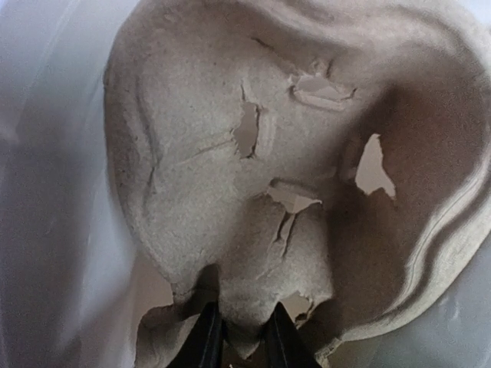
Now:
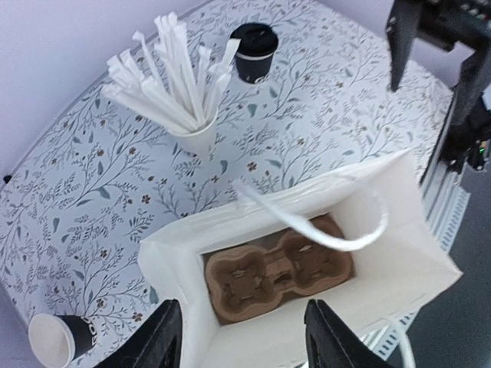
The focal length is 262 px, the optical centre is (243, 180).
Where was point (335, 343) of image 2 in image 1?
on the gripper
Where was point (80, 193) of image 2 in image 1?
out of view
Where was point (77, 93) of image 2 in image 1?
out of view
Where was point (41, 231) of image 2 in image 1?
out of view
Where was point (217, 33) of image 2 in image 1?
out of view
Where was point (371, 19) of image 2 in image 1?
out of view
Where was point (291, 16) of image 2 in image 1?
out of view
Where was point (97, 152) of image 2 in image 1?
out of view
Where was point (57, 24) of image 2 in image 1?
out of view
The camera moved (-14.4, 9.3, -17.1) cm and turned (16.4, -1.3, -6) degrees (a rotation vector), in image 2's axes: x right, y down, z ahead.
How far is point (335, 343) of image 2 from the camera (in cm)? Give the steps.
In image 1: it moves with the camera, so can't triangulate
Depth by eye ≈ 6.2 cm
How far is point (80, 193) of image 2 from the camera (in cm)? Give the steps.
In image 1: out of view, so can't triangulate
Depth by eye ≈ 44.8 cm
